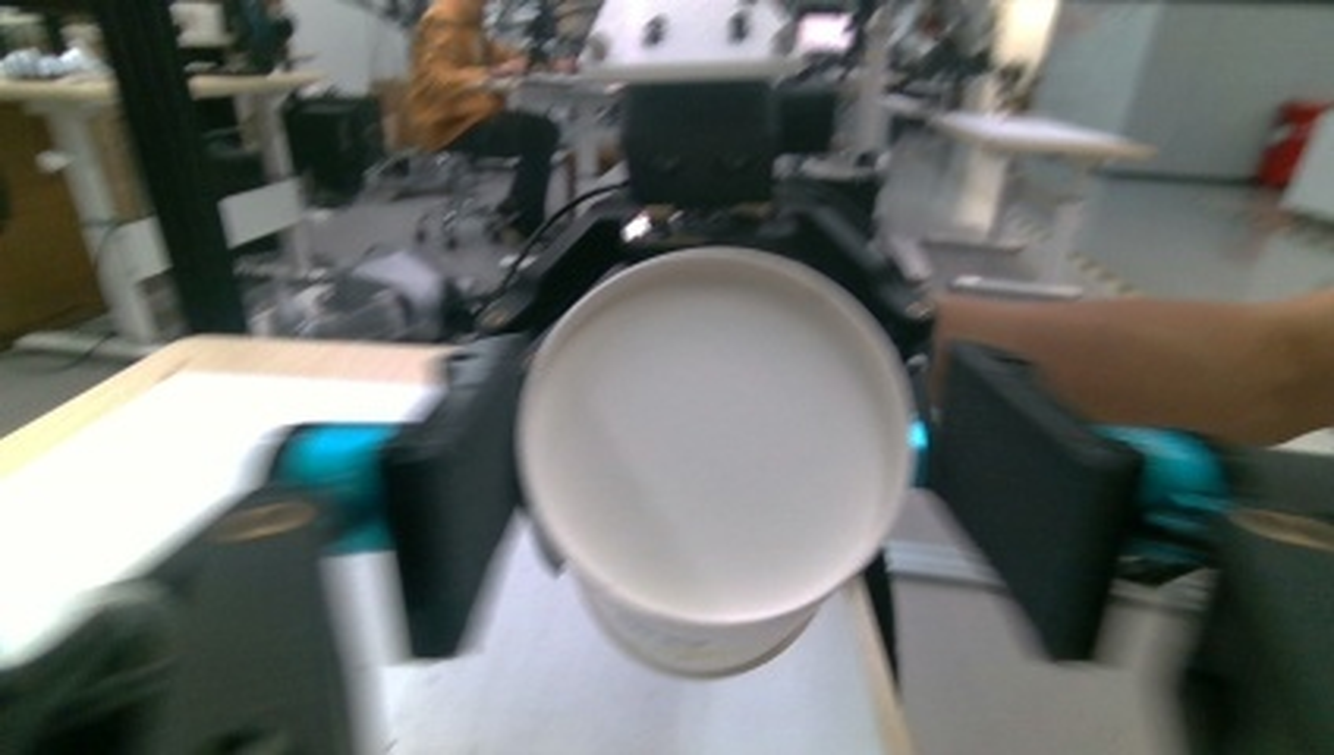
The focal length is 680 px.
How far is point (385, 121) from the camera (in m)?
3.709
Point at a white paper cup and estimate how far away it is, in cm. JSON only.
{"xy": [715, 454], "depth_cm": 8.6}
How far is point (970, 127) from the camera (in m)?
3.295
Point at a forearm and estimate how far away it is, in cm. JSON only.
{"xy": [1209, 369], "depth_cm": 28.0}
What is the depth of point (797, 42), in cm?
16.7
